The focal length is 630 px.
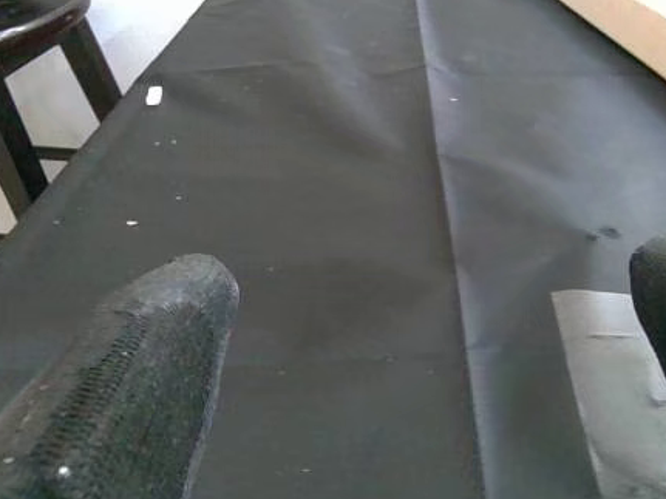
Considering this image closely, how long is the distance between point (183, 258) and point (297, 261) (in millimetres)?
166

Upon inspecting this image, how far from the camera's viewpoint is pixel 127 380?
2.75 inches

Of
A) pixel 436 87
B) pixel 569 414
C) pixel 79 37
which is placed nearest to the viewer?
pixel 569 414

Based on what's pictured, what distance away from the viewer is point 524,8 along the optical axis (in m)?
0.466

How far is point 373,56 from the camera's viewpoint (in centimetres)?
41.5

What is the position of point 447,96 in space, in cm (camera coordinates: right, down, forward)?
(6.8, -9.1, 36.7)

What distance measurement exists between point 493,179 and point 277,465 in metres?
0.169

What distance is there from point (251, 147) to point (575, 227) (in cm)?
17.1

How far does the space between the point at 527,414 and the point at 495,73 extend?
25.2 cm

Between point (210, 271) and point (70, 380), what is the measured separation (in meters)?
0.032

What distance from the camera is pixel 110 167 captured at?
33.5cm

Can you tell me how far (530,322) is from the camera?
228 mm

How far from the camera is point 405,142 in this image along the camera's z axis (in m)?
0.330

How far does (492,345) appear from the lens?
22.1 cm

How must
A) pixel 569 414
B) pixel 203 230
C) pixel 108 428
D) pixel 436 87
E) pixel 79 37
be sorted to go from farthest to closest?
pixel 79 37 → pixel 436 87 → pixel 203 230 → pixel 569 414 → pixel 108 428

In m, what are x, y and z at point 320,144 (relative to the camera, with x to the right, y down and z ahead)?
(-0.006, -0.056, 0.335)

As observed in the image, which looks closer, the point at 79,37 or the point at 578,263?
the point at 578,263

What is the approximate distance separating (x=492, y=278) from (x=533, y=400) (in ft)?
0.187

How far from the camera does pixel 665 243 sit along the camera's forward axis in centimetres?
9.3

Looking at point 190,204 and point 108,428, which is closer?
point 108,428

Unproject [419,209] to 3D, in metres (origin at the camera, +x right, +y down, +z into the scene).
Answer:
(0.039, -0.018, 0.285)

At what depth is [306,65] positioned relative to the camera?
0.410 m
